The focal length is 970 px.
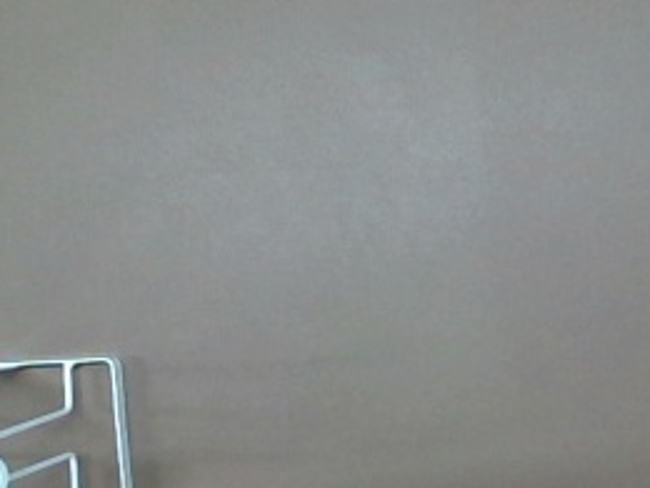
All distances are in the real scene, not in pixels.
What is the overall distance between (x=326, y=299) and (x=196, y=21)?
0.163 m

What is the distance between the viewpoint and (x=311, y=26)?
53.8 cm

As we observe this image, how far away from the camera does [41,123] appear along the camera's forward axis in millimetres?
548

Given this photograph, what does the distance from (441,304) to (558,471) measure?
0.113m

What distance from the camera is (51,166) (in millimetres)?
546

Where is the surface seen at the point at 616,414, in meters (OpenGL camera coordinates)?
(0.160, -0.093, -0.516)

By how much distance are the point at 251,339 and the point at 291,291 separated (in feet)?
0.112

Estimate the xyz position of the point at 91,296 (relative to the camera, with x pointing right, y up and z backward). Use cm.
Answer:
(-12.7, -3.0, -54.1)

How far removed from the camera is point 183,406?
21.04 inches

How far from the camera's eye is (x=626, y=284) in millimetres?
519

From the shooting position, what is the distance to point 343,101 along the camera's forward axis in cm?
53.5

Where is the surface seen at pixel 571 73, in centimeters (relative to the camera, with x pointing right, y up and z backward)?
(13.2, 9.0, -52.6)

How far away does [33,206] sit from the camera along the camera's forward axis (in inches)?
21.50

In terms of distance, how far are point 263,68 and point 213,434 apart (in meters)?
0.199

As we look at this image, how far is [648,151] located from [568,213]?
2.14 inches

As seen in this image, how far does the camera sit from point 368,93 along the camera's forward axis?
53.4 cm

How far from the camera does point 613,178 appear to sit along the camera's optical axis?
0.522m

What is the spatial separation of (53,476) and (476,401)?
0.237 metres
